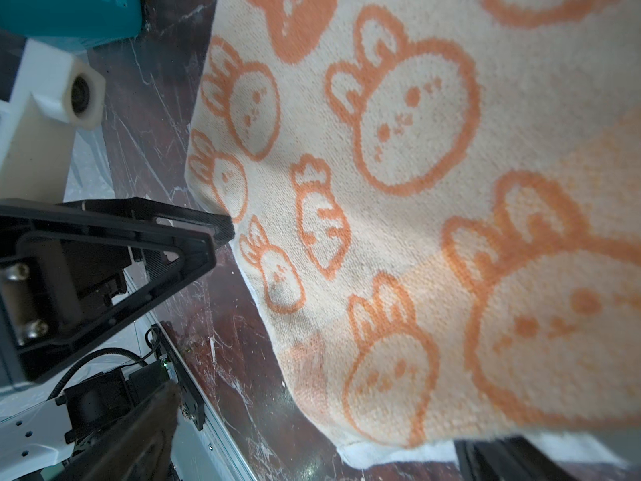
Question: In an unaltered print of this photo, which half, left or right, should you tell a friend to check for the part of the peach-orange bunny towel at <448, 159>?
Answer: Right.

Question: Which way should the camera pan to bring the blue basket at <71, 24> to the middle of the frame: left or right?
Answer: Left.

